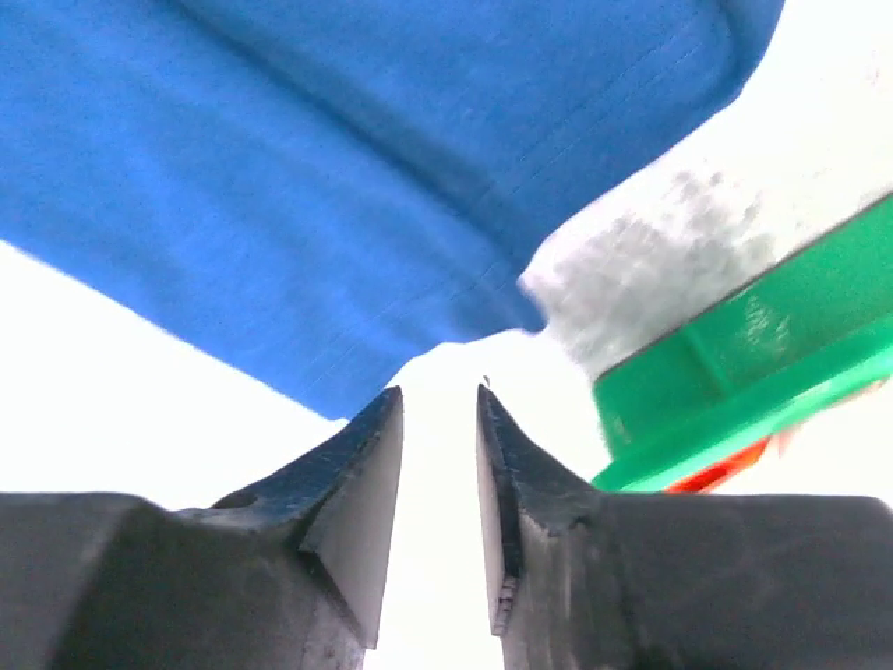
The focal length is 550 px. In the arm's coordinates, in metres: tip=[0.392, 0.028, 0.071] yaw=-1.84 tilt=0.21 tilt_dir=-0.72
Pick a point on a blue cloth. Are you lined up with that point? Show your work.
Blue cloth: at (317, 187)
Going straight down, the gripper lands at: (430, 289)
Error right in the picture ≈ -0.032 m
Error up in the picture ≈ 0.038 m
Picture right, in the arm's axes = (cos(yaw), sin(yaw)) = (cos(-1.84), sin(-1.84)) = (-0.266, -0.964)
Picture up, in the arm's axes = (-sin(yaw), cos(yaw)) = (0.964, -0.266)
Move = error right · picture right + error up · picture up = -0.032 · (-0.266, -0.964) + 0.038 · (0.964, -0.266) = (0.045, 0.021) m
New position = tip + move = (0.392, 0.028) + (0.045, 0.021) = (0.437, 0.049) m
Length of the move = √(0.045² + 0.021²) = 0.050 m
Lined up (within 0.02 m)? 0.050 ≥ 0.02, so no
